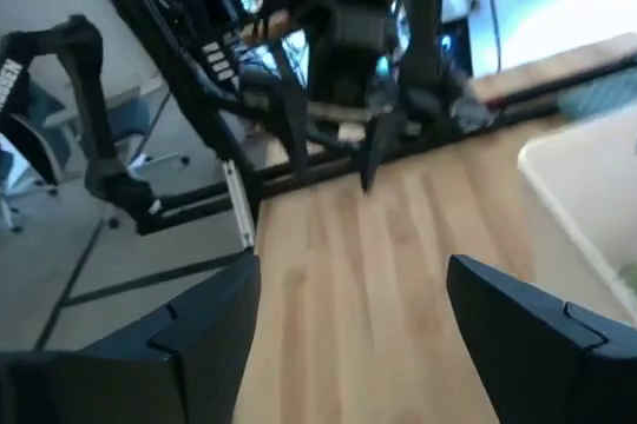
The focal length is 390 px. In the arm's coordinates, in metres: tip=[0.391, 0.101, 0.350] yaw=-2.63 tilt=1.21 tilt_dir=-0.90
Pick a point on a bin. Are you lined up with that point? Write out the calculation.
Bin: at (612, 177)
Where the gripper would land if lowered straight down: below the picture
Gap right in the picture ≈ 0.175 m
Gap up in the picture ≈ 0.201 m
Picture right, in the arm's axes = (cos(yaw), sin(yaw)) = (cos(-2.63), sin(-2.63)) = (-0.872, -0.490)
Picture up, in the arm's axes = (-sin(yaw), cos(yaw)) = (0.490, -0.872)
Move = gap right × picture right + gap up × picture up = 0.175 × (-0.872, -0.490) + 0.201 × (0.490, -0.872) = (-0.054, -0.261) m
New position = tip + move = (0.391, 0.101) + (-0.054, -0.261) = (0.337, -0.160) m
Length of the move = √((-0.054)² + (-0.261)²) = 0.267 m
Lined up (within 0.02 m)? 0.267 ≥ 0.02, so no
